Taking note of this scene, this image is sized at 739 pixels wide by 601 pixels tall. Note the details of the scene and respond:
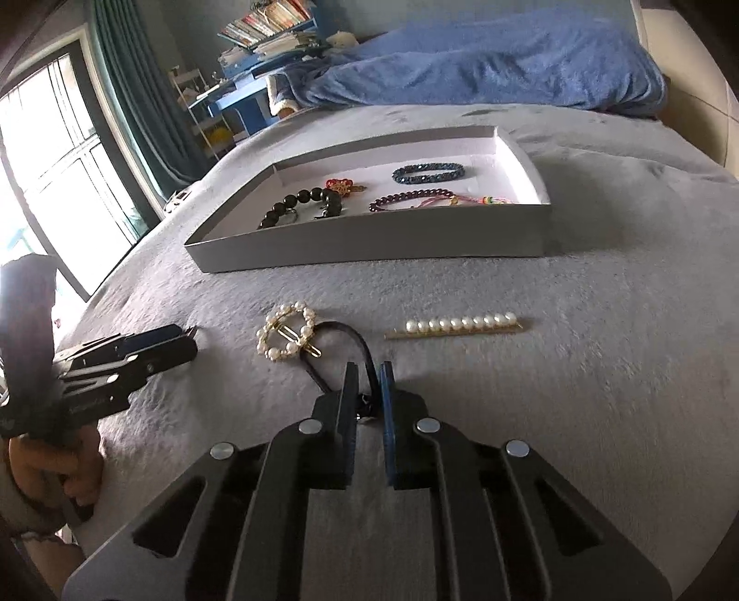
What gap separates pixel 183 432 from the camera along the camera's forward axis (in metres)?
0.13

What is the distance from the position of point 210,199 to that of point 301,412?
0.47 meters

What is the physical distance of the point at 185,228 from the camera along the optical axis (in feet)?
1.22

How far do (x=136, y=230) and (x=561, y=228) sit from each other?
2.37m

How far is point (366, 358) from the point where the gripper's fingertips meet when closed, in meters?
0.01

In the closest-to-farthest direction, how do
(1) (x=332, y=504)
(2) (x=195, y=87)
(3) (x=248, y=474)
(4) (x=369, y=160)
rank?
(3) (x=248, y=474)
(1) (x=332, y=504)
(4) (x=369, y=160)
(2) (x=195, y=87)

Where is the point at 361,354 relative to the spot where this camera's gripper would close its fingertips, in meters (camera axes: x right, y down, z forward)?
(-0.003, -0.011, 0.010)

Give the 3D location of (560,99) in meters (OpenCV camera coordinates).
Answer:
(0.539, -0.563, 0.489)

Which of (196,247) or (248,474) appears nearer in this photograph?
(248,474)

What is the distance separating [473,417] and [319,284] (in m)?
0.12

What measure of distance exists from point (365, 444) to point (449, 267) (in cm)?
11.0

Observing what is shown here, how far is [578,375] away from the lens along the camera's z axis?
0.317ft

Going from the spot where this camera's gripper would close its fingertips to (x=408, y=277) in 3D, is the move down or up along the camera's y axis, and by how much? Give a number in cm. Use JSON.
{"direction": "up", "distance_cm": 5.2}

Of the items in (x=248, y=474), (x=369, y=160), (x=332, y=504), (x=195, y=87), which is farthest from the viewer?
(x=195, y=87)

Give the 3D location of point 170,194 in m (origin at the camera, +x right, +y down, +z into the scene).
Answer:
(-1.340, -0.745, 1.513)

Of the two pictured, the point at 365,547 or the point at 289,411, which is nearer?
the point at 365,547

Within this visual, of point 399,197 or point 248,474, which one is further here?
point 399,197

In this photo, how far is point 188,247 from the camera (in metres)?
0.22

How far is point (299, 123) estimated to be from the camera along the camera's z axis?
722mm

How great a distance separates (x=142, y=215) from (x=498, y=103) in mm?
2231

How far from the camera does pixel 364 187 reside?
273mm

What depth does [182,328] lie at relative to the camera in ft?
0.65

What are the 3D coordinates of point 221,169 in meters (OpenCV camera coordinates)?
(-0.341, -0.318, 0.559)

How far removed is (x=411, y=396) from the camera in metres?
0.09

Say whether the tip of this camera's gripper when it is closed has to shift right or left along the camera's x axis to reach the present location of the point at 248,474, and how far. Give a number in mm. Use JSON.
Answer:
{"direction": "left", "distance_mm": 33}

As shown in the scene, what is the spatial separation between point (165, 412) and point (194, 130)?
7.417ft

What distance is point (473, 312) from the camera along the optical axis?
13.8 centimetres
